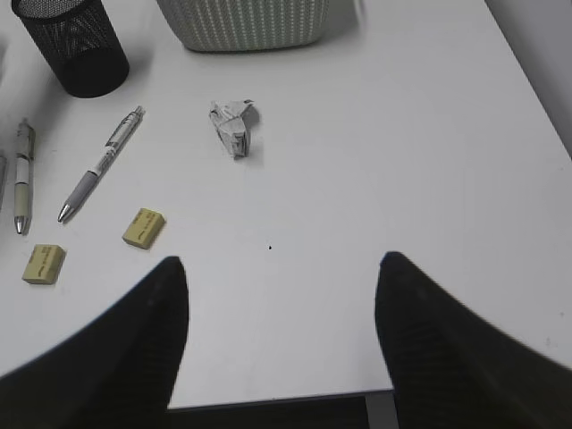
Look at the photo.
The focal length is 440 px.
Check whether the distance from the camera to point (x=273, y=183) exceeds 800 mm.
Nope.
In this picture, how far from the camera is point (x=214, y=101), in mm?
439 mm.
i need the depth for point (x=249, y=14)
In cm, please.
45.1 cm.
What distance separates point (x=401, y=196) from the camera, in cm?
38.2 cm.
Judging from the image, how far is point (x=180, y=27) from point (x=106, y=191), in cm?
19.7 cm.
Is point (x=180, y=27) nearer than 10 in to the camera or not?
Nope.
